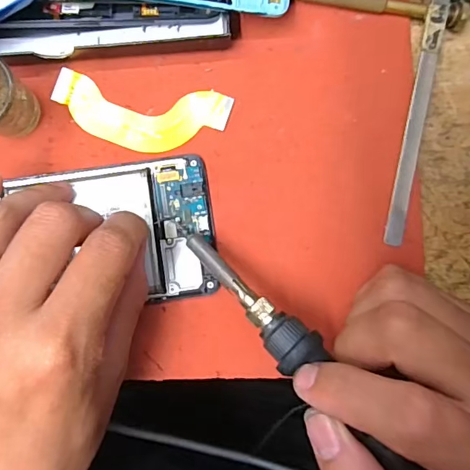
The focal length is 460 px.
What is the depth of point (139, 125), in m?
0.242
